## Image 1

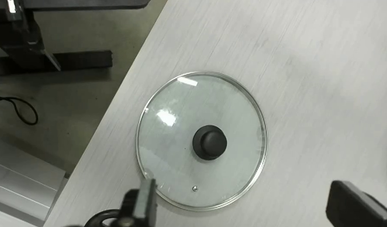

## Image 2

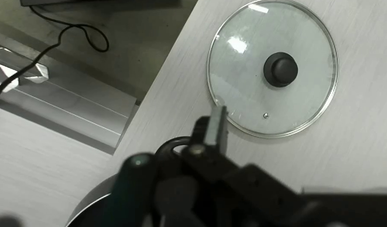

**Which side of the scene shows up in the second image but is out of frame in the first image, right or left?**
left

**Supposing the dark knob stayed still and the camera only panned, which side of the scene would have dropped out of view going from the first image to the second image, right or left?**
right

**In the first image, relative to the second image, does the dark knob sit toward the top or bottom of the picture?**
bottom

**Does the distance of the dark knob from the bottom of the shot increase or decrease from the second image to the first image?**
decrease

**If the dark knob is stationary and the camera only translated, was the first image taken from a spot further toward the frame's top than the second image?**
yes

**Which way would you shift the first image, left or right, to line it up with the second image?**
right

